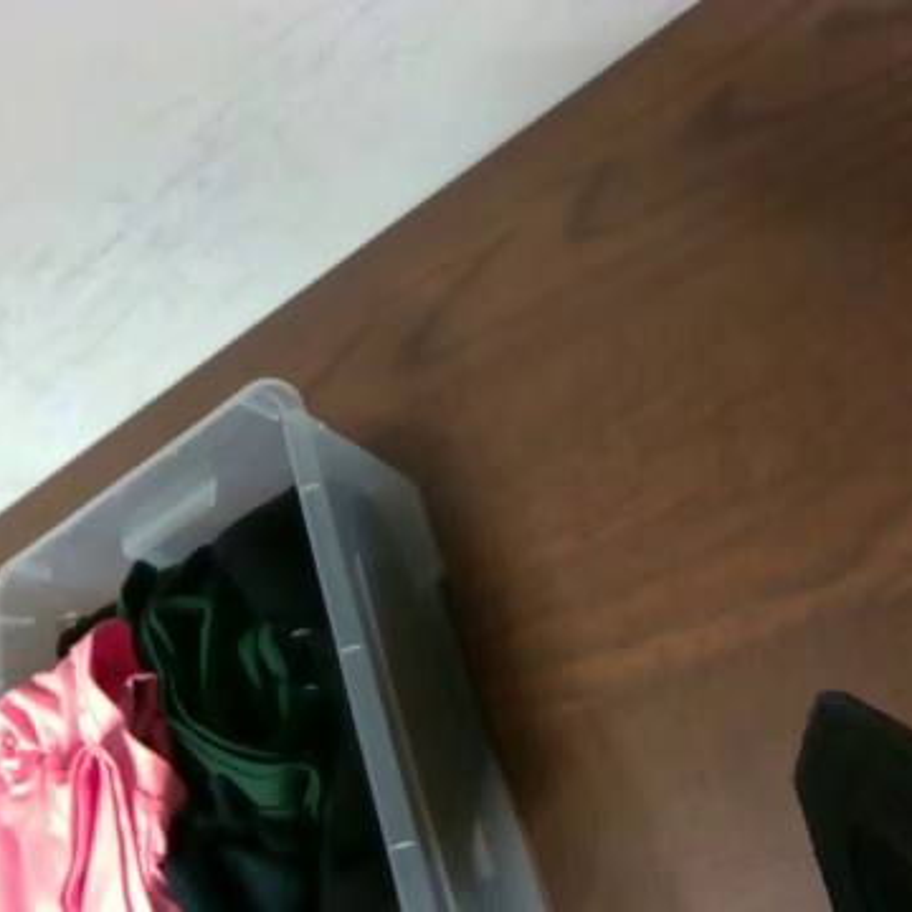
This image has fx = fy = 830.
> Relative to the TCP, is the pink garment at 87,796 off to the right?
No
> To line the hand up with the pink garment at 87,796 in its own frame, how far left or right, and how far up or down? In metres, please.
0.15 left, then 0.24 down
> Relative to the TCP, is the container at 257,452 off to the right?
No
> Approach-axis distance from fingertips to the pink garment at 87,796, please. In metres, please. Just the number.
0.21
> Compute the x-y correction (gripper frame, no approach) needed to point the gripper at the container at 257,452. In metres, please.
0.08 left, then 0.11 down
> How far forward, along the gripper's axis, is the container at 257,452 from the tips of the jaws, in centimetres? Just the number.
33
